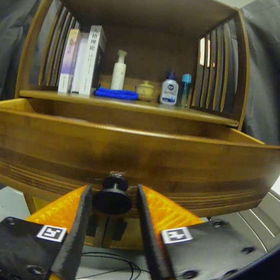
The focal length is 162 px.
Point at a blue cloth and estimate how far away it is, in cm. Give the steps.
Position in the image: (116, 93)
Edge pixels: (94, 91), (138, 96)
Size in the image = √((138 − 94)² + (96 − 91)²) = 44 px
Physical size ≈ 13.6 cm
Depth = focal length × physical size / size in the image = 162 × 13.6 / 44 = 50.1 cm
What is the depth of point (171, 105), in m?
0.55
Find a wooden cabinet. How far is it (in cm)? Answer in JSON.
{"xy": [141, 3], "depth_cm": 36.8}
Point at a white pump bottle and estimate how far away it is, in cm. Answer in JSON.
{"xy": [118, 70], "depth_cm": 53.7}
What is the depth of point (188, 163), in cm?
15.4
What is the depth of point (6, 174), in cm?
17.6
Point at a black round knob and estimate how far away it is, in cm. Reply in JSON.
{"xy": [112, 196], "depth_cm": 13.5}
